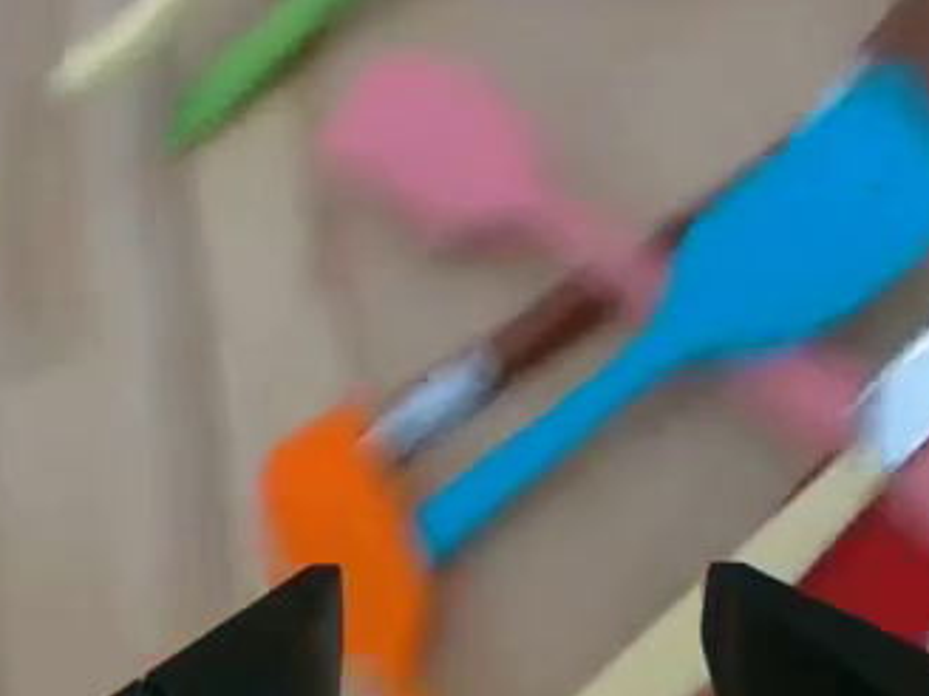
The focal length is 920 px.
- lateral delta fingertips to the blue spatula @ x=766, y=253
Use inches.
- Right 2.4 in
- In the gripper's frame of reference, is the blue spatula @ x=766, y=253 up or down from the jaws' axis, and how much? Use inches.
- Up 1.0 in
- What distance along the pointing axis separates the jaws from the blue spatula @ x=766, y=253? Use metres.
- 0.105 m
